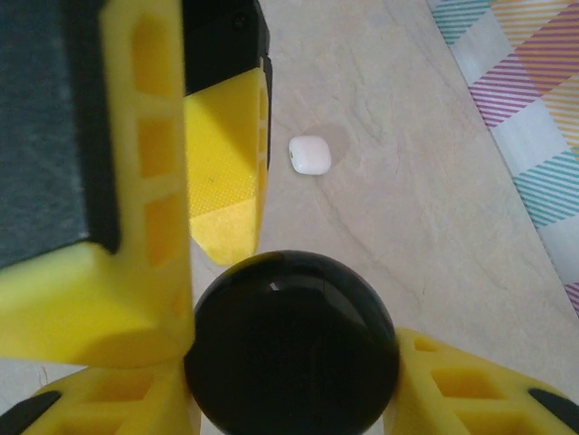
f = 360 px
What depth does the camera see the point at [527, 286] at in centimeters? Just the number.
46.6
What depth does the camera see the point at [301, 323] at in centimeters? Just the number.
7.1
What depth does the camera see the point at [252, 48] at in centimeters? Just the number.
10.0
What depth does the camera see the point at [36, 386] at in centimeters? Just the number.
23.5
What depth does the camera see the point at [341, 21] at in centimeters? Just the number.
52.7
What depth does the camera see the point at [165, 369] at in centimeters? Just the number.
7.2
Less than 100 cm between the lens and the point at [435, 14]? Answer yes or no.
yes
